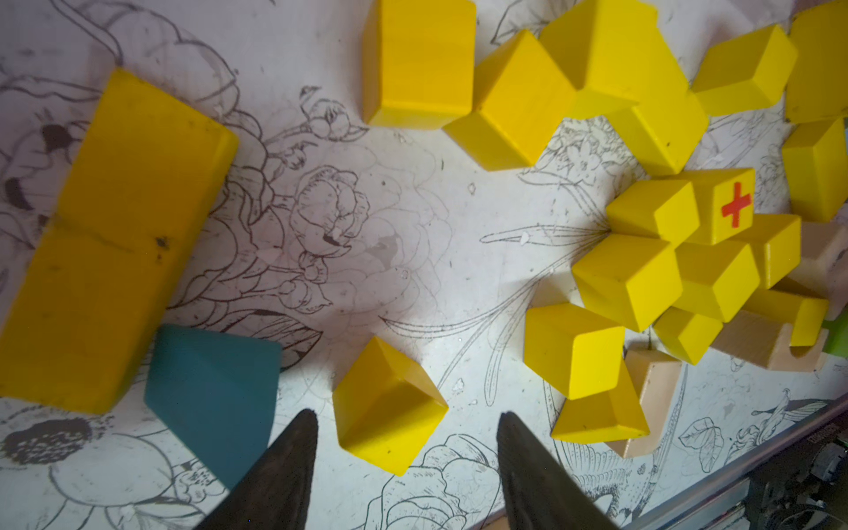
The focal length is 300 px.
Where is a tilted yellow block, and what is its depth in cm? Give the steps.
Position in the image: (390, 408)
Endpoints: (342, 379), (428, 439)
Apparent size = √((428 − 342)² + (439 − 379)²) = 105 px
True size ≈ 4.0 cm
Distance from the camera = focal length × true size ÷ apparent size = 300 × 4.0 ÷ 105 = 11.4 cm
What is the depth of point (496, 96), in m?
0.095
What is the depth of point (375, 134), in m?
0.114
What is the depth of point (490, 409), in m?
0.157
